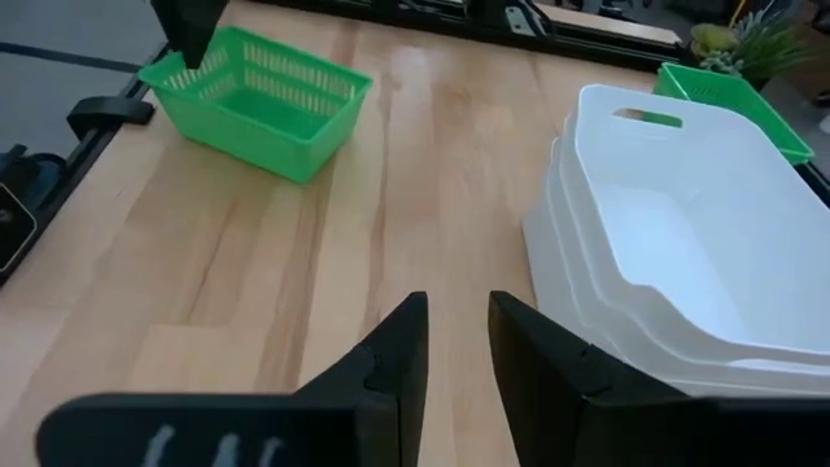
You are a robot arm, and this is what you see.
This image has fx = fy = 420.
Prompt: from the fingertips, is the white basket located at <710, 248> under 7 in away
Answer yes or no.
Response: no

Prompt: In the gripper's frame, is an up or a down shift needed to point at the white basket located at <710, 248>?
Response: down

